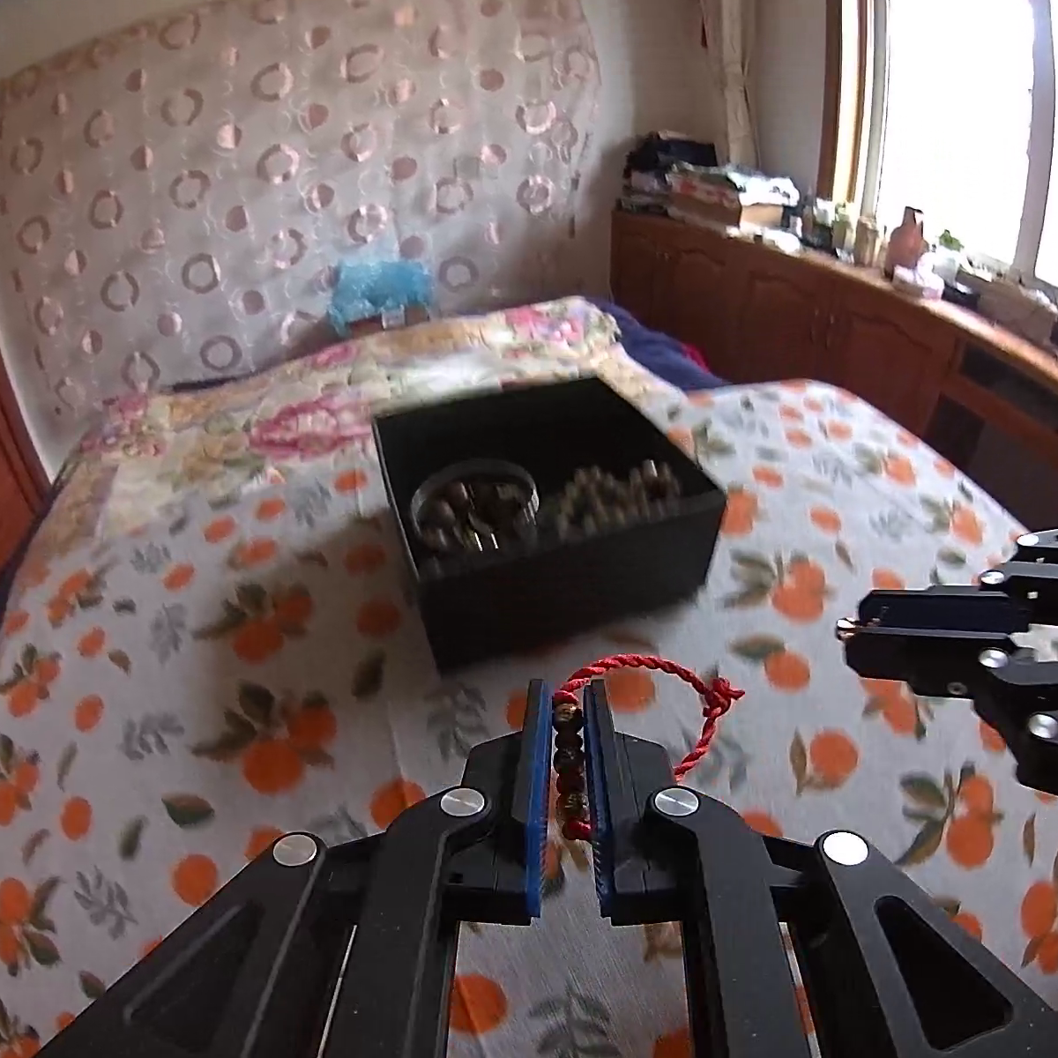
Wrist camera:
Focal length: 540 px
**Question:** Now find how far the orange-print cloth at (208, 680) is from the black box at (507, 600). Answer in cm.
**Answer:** That's roughly 14.5 cm.

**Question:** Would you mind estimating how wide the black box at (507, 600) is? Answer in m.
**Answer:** Roughly 0.136 m.

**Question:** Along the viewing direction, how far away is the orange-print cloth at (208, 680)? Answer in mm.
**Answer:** About 201 mm.

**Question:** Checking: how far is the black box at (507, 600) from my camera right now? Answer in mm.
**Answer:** Close to 197 mm.

